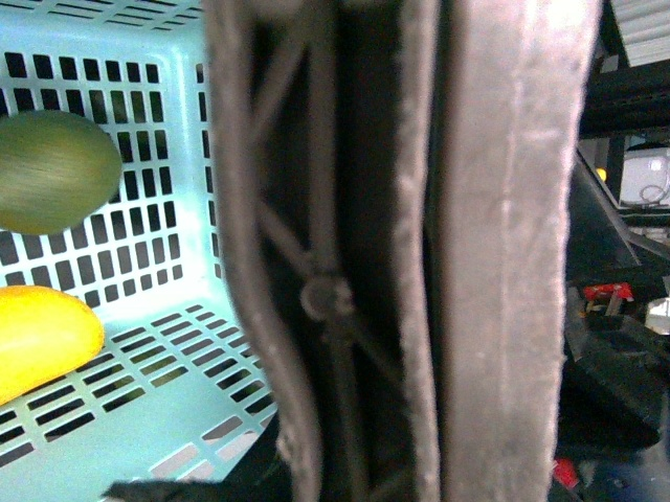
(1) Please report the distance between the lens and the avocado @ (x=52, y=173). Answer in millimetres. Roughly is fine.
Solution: 218
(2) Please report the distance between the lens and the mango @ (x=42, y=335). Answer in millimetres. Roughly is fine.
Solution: 231
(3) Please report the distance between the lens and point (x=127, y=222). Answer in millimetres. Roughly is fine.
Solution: 309
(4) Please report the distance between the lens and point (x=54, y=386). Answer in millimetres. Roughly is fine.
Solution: 259
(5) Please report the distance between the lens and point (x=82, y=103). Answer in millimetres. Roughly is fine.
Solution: 253
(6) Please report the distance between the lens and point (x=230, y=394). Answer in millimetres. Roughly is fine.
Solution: 264
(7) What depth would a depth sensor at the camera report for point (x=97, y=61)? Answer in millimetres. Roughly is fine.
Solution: 249
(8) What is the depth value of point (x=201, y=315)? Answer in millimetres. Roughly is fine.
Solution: 334
